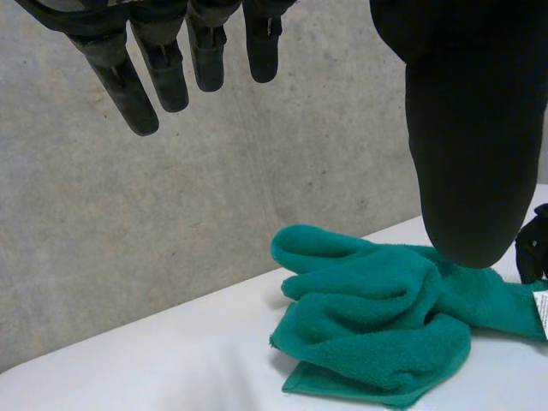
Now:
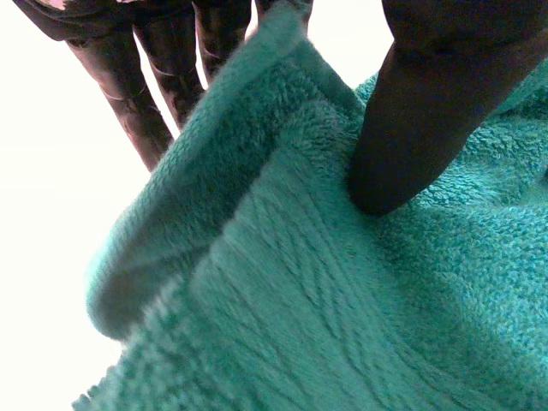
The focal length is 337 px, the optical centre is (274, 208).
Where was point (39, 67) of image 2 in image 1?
[84, 254]
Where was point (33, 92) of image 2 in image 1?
[72, 274]
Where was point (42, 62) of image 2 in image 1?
[87, 251]
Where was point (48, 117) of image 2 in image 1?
[78, 297]
